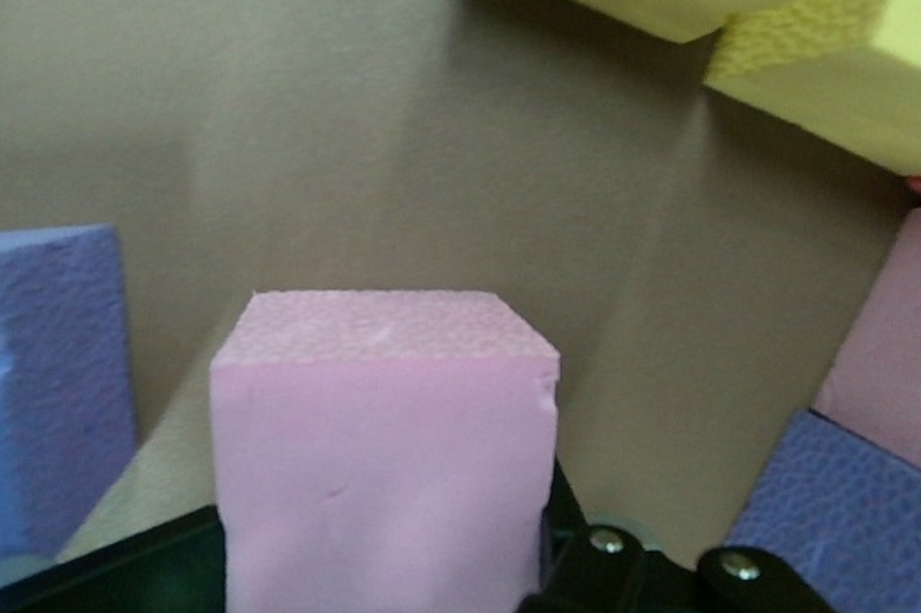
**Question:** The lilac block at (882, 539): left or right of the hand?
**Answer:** Right

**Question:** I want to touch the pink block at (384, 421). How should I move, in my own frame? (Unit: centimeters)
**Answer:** Right: 0.5 cm / up: 3.4 cm / back: 4.7 cm

